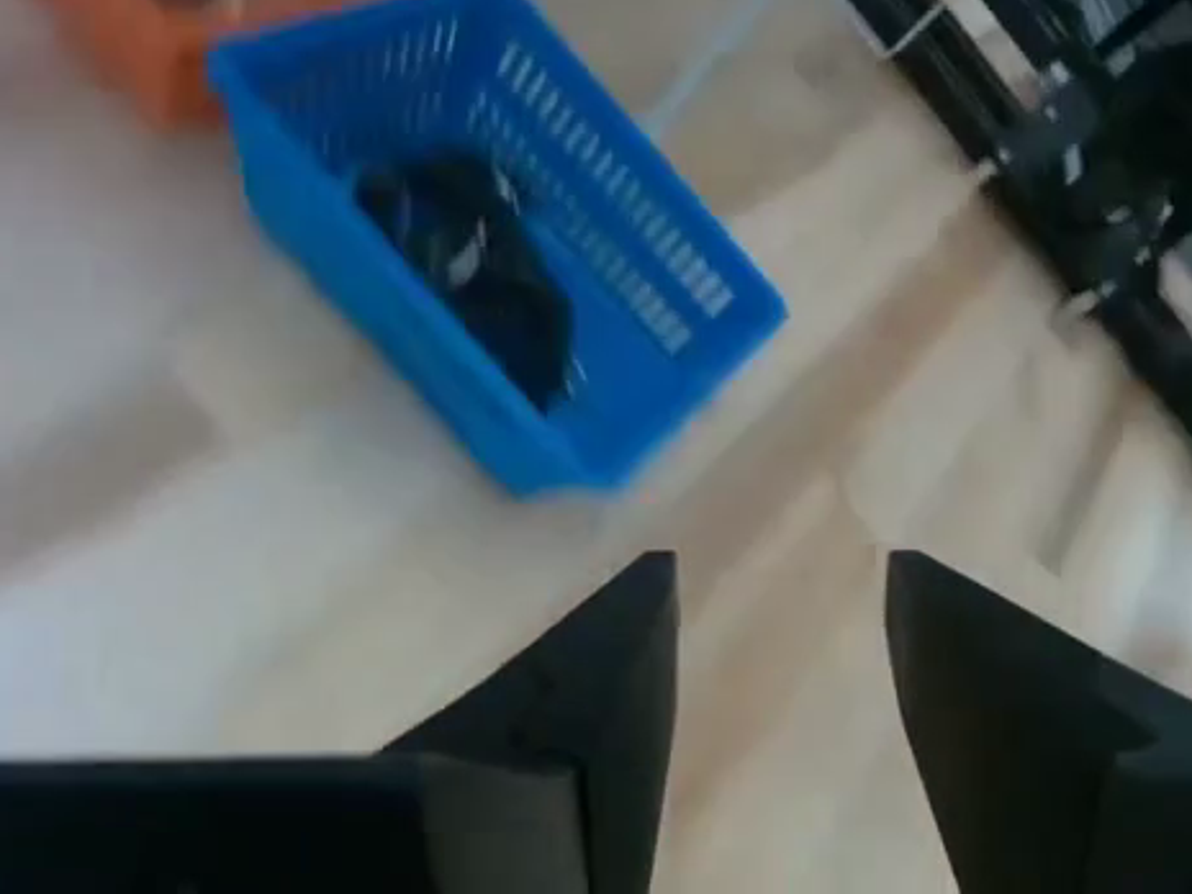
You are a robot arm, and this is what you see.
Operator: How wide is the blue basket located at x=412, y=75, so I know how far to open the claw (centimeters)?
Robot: 15.2
